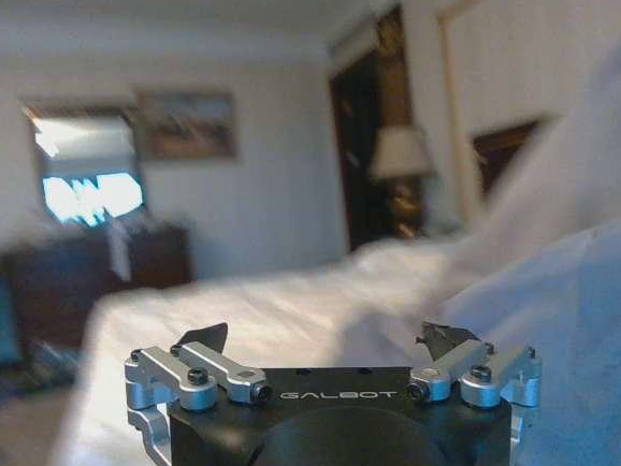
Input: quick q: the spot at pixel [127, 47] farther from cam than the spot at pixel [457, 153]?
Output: Yep.
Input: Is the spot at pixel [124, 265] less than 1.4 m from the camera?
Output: Nope.
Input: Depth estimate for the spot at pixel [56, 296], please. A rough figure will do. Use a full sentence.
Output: From where the picture was taken, the spot at pixel [56, 296] is about 2.7 m away.
